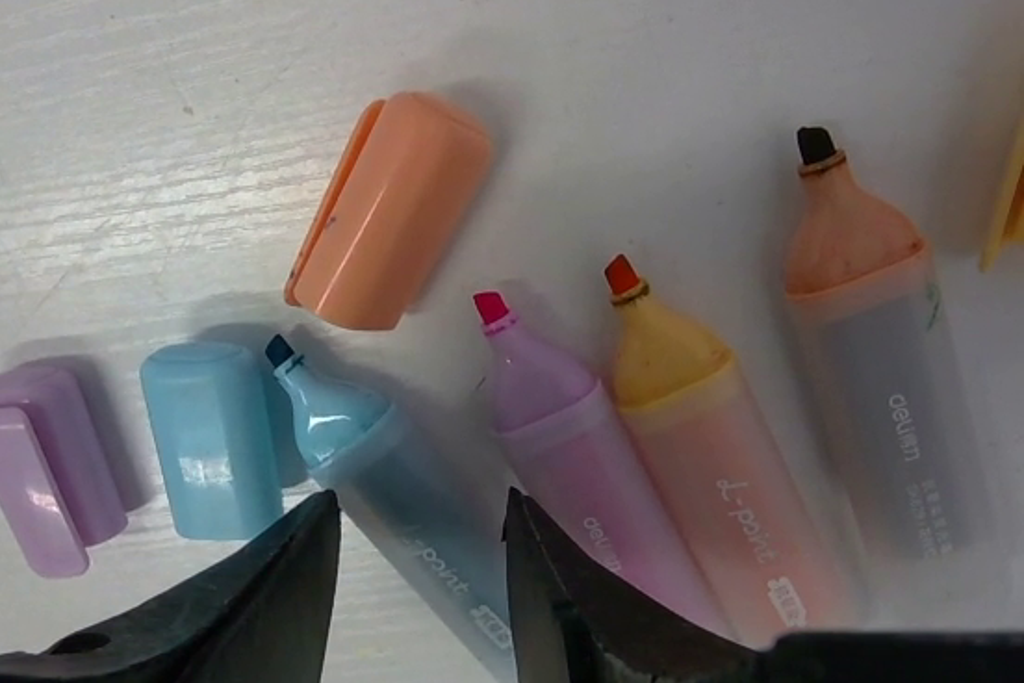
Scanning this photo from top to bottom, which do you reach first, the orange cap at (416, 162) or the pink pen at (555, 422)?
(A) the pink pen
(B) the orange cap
(B)
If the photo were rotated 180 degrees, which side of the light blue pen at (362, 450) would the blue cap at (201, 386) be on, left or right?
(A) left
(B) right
(B)
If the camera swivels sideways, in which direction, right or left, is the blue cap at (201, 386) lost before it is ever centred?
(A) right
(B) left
(A)
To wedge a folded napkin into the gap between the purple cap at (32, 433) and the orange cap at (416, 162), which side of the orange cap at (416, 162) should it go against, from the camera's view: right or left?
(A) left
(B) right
(A)
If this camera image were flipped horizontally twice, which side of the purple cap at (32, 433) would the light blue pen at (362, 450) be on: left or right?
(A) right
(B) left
(A)
